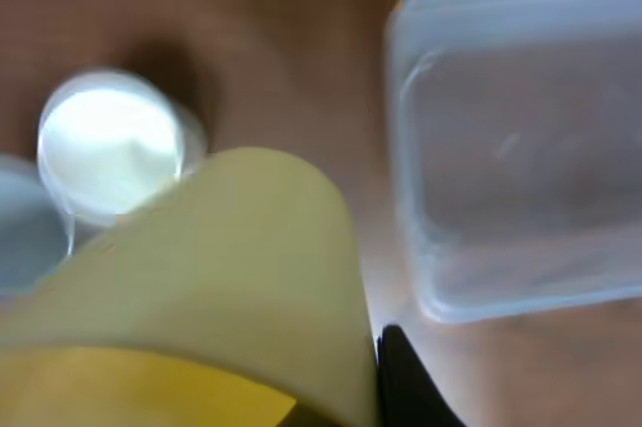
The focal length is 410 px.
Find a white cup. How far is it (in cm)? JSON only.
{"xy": [113, 142], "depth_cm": 24.5}
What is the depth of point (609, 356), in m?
0.36
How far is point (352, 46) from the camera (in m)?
0.31
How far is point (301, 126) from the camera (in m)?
0.31
